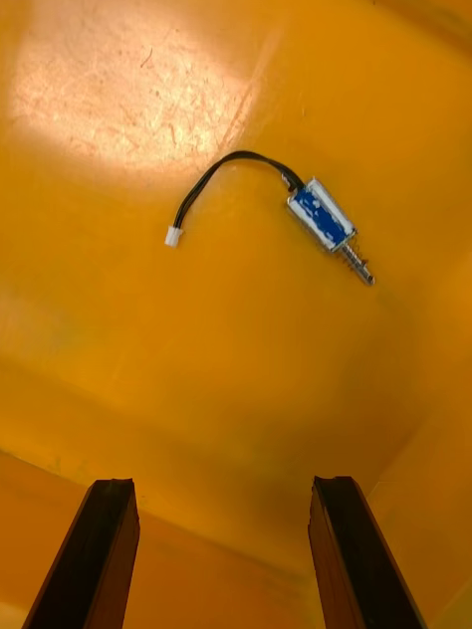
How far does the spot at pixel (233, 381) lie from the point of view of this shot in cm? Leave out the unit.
20
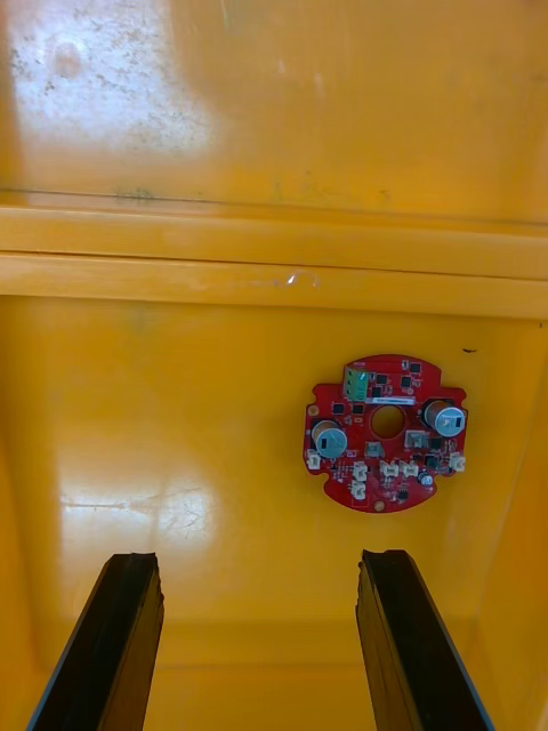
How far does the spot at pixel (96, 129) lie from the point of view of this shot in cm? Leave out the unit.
20
